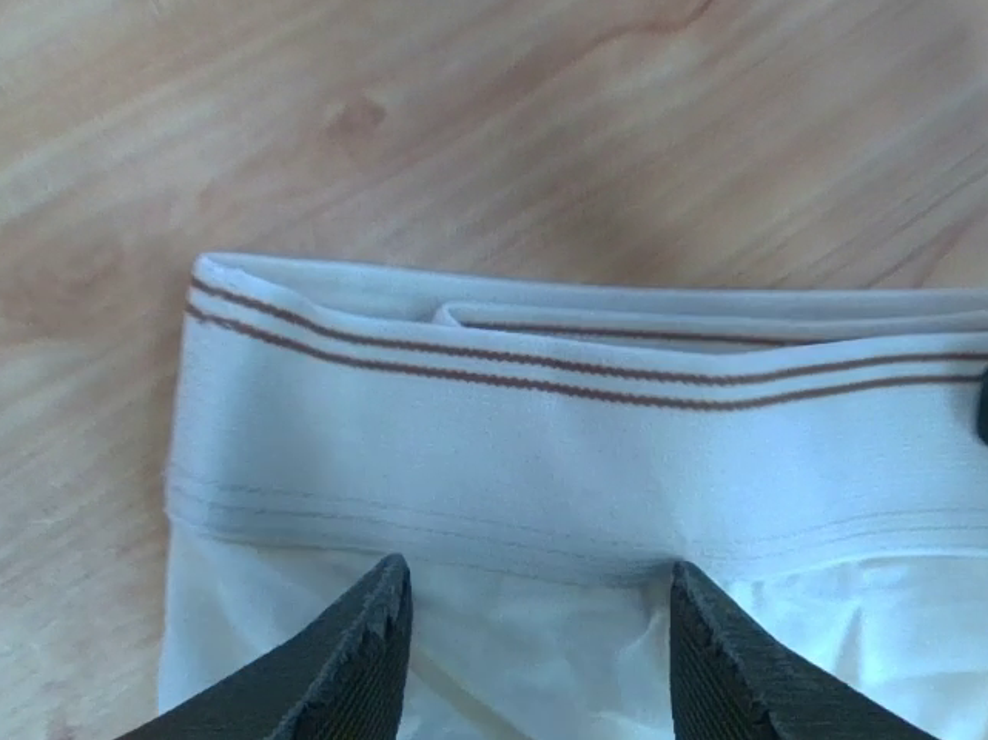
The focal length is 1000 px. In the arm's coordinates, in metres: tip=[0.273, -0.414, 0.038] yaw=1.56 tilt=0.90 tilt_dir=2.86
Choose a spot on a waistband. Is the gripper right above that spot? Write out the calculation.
Waistband: pixel (572, 432)
Where the gripper would land: (525, 581)
Offset right in the image ≈ 0.005 m
Offset up in the image ≈ 0.023 m
Image right, in the arm's axes = (cos(yaw), sin(yaw)) = (cos(1.56), sin(1.56)) = (0.011, 1.000)
Image up, in the arm's axes = (-sin(yaw), cos(yaw)) = (-1.000, 0.011)
Move = offset right × image right + offset up × image up = 0.005 × (0.011, 1.000) + 0.023 × (-1.000, 0.011) = (-0.023, 0.005) m
New position = tip + move = (0.273, -0.414) + (-0.023, 0.005) = (0.250, -0.409) m
Distance to move = √((-0.023)² + 0.005²) = 0.024 m
Lined up (within 0.02 m)? 0.024 ≥ 0.02, so no
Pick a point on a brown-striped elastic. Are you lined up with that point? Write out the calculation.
Brown-striped elastic: pixel (244, 329)
Where the gripper would land: (525, 581)
Offset right in the image ≈ -0.042 m
Offset up in the image ≈ 0.038 m
Image right, in the arm's axes = (cos(yaw), sin(yaw)) = (cos(1.56), sin(1.56)) = (0.011, 1.000)
Image up, in the arm's axes = (-sin(yaw), cos(yaw)) = (-1.000, 0.011)
Move = offset right × image right + offset up × image up = -0.042 × (0.011, 1.000) + 0.038 × (-1.000, 0.011) = (-0.038, -0.042) m
New position = tip + move = (0.273, -0.414) + (-0.038, -0.042) = (0.235, -0.456) m
Distance to move = √((-0.038)² + (-0.042)²) = 0.057 m
Lined up (within 0.02 m)? 0.057 ≥ 0.02, so no
